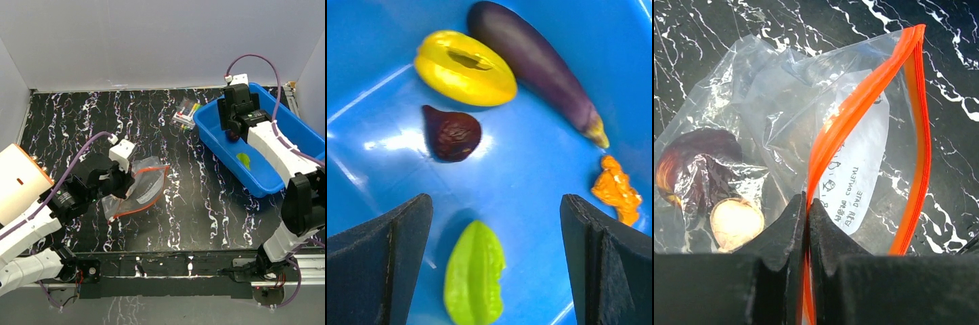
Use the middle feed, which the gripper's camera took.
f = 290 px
Depth reading at the dark purple ball at pixel (451, 133)?
(A) 25 cm
(B) 55 cm
(C) 12 cm
Answer: (A) 25 cm
What's the straight-line gap from fingertip to the eggplant at pixel (536, 64)?
(A) 18 cm
(B) 30 cm
Answer: (A) 18 cm
Say whether the arm needs to shift left or right to align with the bin at pixel (359, 81).
(A) left
(B) right
Answer: (A) left
distance camera the bin at pixel (359, 81)
(A) 54 cm
(B) 26 cm
(C) 110 cm
(D) 227 cm
Answer: (B) 26 cm
Would you say the dark purple ball at pixel (451, 133) is left or right of the gripper?
(A) left
(B) right
Answer: (A) left
